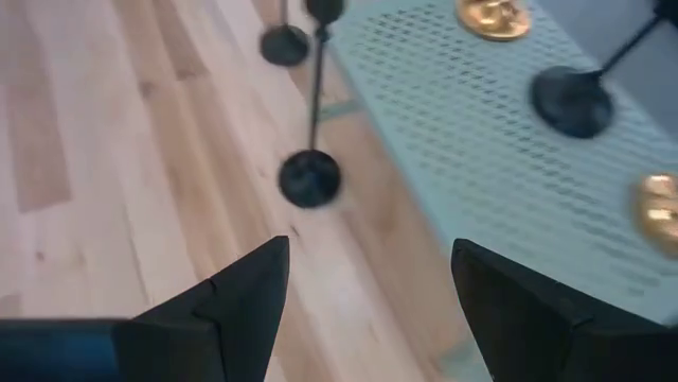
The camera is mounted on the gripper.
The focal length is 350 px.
What move in the gripper's own frame would carry the fingertips to the black holder near (283, 47)?
8.2 centimetres left / 7.5 centimetres up / 37.8 centimetres forward
How far does the tall gold holder near (495, 19) sit to either side of the jaws?
12.5 centimetres right
What's the approach distance from the fingertips to the tall gold holder near (495, 19)?
23.6 centimetres
From the end effector's own viewpoint, up or down to point at the tall gold holder near (495, 19)?
Up
